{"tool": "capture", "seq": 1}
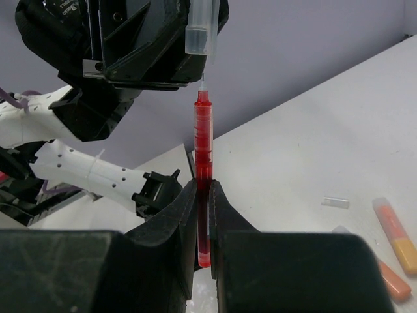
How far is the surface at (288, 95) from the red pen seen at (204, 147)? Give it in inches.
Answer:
27
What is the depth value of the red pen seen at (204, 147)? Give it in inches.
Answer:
5
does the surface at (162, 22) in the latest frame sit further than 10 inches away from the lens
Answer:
no
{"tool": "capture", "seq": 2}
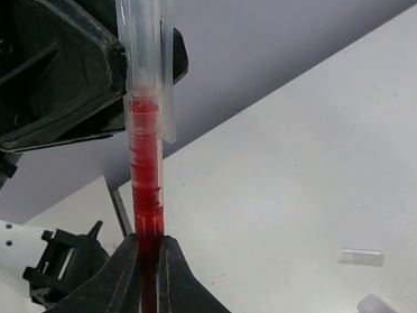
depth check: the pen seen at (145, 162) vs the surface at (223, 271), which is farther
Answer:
surface at (223, 271)
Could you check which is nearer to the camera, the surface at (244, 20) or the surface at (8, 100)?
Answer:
surface at (8, 100)
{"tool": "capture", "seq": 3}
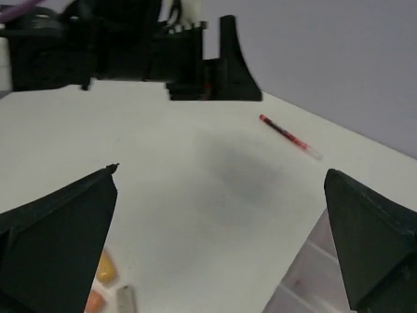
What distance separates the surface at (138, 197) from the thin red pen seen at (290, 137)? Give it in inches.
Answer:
11
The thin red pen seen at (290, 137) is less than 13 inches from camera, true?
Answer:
no
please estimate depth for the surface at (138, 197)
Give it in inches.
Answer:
23
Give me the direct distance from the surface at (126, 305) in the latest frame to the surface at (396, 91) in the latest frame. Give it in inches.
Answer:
19
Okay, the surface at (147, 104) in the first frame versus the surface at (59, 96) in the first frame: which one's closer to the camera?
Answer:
surface at (59, 96) in the first frame
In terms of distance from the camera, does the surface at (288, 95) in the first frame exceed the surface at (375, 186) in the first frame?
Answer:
yes
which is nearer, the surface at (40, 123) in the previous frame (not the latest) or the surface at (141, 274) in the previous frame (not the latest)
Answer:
surface at (141, 274) in the previous frame (not the latest)
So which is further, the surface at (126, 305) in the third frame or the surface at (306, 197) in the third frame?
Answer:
surface at (306, 197) in the third frame
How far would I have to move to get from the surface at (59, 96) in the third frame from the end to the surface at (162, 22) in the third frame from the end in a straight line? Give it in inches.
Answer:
10
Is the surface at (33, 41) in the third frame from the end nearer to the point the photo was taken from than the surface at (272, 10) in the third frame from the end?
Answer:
yes
